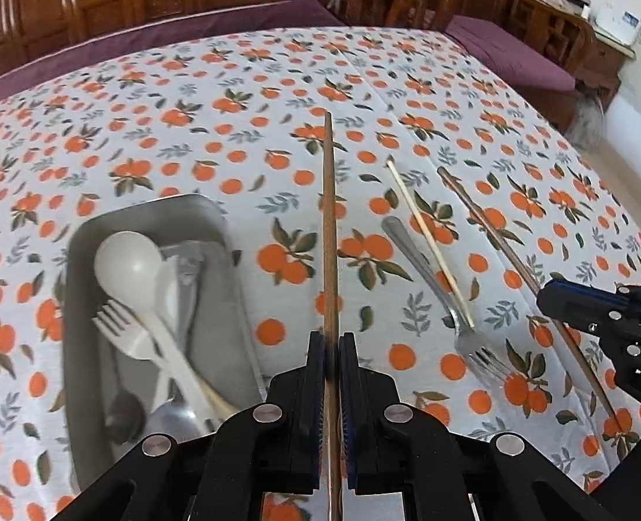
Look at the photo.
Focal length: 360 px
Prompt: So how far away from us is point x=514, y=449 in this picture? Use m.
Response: 0.062

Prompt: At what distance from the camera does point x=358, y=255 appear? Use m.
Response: 0.298

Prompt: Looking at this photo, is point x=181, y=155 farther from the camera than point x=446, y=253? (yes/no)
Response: yes

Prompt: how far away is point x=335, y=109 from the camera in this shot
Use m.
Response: 0.422

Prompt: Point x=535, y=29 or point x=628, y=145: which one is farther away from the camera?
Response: point x=628, y=145

